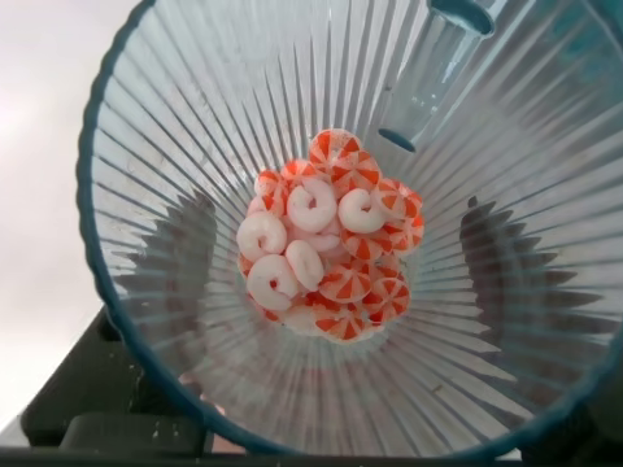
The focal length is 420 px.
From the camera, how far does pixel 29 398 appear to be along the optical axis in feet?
1.409

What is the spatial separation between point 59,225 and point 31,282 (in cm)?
5.1

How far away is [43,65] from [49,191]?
10.8 cm

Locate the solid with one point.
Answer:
(331,240)

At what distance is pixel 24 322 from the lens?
1.145 ft

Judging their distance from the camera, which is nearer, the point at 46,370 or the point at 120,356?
the point at 120,356

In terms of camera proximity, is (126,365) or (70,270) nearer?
(126,365)

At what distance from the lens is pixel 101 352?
0.244 ft

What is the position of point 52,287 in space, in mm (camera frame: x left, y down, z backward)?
(215, 45, -340)

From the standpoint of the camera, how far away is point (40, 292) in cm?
33.8

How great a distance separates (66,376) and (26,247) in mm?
329

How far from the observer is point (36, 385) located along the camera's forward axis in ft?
1.390

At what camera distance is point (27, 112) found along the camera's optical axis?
1.126 feet

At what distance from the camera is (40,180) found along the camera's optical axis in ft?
1.115

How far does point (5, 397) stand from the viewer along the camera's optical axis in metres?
0.408

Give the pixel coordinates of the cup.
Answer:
(515, 169)

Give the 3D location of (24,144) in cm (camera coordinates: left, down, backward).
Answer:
(24.1, -7.5, -34.2)

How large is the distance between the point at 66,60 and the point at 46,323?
0.752ft

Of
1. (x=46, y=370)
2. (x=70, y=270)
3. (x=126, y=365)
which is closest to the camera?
(x=126, y=365)
